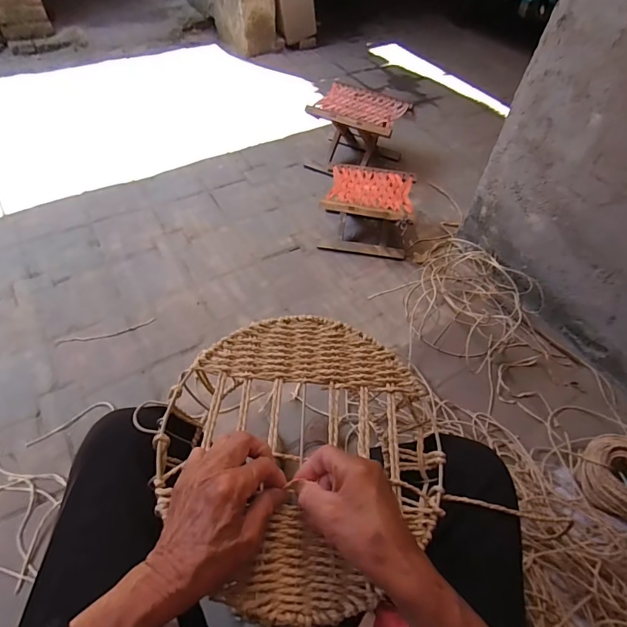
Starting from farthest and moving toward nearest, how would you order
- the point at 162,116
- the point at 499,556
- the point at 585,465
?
the point at 162,116 → the point at 585,465 → the point at 499,556

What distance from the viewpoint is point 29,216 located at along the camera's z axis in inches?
54.50

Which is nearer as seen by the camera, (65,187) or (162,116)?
(65,187)

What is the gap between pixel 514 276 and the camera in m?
1.24

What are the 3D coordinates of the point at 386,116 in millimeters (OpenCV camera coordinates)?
(268, -717, 1471)

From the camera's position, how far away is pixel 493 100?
215.5cm

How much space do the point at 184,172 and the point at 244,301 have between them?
0.74m

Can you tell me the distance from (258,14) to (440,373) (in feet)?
7.13

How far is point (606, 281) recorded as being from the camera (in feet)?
3.38

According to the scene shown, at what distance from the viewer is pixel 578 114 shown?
910 mm

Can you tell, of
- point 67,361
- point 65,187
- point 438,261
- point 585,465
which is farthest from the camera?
point 65,187

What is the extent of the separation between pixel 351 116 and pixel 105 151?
1194 mm

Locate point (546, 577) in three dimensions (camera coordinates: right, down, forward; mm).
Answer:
(434, 492, 753)

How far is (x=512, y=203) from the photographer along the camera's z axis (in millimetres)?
1158

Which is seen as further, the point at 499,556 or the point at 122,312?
the point at 122,312

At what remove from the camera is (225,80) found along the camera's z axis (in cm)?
222.8

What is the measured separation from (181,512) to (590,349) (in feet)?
4.00

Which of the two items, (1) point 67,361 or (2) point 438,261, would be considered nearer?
(1) point 67,361

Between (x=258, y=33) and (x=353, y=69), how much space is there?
56.7cm

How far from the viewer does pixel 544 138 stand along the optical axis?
1.00 m

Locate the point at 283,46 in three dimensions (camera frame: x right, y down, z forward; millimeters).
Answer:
(-174, -1569, 2372)

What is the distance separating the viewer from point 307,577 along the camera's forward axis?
1.157ft

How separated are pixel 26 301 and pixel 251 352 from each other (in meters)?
1.03
